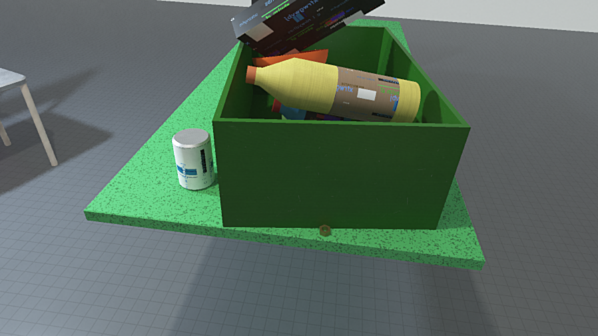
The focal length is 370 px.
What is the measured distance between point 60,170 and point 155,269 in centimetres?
88.6

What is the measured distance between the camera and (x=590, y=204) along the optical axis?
5.936 ft

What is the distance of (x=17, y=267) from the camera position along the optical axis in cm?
136.5

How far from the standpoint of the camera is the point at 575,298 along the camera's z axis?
1355 millimetres

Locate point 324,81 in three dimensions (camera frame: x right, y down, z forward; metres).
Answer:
(0.044, -0.150, 0.646)

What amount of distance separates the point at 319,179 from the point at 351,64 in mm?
606

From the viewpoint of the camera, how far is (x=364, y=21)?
2.03 meters

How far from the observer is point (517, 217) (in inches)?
67.34

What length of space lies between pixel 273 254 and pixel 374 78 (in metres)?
0.97

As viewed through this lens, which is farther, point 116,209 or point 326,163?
point 116,209

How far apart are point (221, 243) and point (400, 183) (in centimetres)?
102.6

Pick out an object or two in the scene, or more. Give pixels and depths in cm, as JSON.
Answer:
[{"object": "nut", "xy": [324, 229], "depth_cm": 69.4}, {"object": "bottle", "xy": [338, 91], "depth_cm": 65.0}, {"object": "can", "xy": [194, 159], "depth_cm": 73.0}]

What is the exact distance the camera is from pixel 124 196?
2.468 feet

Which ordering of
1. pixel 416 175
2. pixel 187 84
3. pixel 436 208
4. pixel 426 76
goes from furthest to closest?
1. pixel 187 84
2. pixel 426 76
3. pixel 436 208
4. pixel 416 175

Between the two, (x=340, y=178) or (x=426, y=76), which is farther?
(x=426, y=76)

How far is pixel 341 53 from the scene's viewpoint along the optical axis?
3.628 feet

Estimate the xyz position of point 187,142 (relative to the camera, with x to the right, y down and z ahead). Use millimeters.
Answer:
(-214, -50, 722)

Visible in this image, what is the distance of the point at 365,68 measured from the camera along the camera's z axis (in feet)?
3.72
